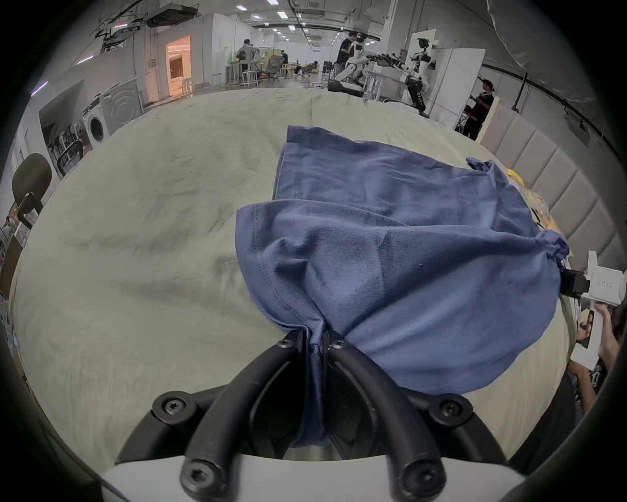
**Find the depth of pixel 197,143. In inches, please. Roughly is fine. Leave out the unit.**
8

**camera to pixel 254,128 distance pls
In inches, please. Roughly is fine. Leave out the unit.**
10

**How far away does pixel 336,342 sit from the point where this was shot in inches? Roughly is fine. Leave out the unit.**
3

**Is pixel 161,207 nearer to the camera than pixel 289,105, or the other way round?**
pixel 161,207

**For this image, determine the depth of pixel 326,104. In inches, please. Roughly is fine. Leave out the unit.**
16

